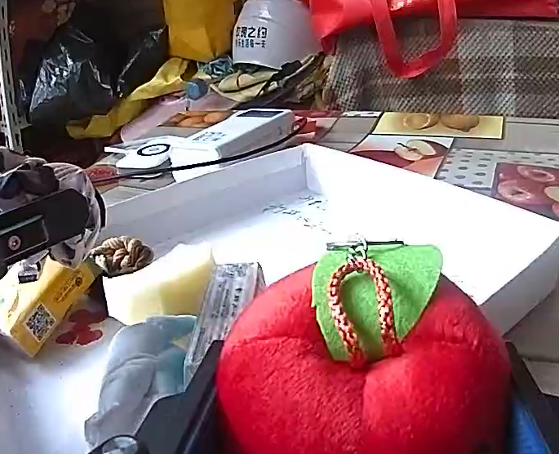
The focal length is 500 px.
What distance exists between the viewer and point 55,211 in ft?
0.59

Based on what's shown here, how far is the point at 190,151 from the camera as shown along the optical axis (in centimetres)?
49.2

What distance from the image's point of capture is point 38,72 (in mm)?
1044

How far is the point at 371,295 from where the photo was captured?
0.10m

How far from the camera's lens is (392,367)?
88 mm

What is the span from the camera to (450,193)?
12.48 inches

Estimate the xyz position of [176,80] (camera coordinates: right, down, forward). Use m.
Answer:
(-0.212, -0.290, 0.969)

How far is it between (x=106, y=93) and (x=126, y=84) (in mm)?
50

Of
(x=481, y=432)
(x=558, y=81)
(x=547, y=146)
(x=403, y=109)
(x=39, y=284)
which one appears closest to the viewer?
(x=481, y=432)

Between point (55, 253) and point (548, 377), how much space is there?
0.755 ft

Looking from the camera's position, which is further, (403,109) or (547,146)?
(403,109)

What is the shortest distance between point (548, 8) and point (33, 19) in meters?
1.11

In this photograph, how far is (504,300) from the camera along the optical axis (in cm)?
22.0

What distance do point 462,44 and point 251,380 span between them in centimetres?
70.5

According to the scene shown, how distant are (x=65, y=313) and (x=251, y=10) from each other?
2.628 feet

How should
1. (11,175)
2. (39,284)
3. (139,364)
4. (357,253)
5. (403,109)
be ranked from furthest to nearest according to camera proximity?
(403,109) → (39,284) → (139,364) → (11,175) → (357,253)

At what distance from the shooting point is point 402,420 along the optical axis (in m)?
0.08

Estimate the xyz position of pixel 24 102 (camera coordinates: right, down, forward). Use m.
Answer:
(-0.608, -0.283, 1.051)

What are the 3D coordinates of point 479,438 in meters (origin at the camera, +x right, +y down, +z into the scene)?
(0.036, 0.040, 0.082)

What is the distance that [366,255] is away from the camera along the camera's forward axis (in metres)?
0.11

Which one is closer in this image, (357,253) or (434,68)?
(357,253)

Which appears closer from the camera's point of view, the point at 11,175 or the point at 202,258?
the point at 11,175
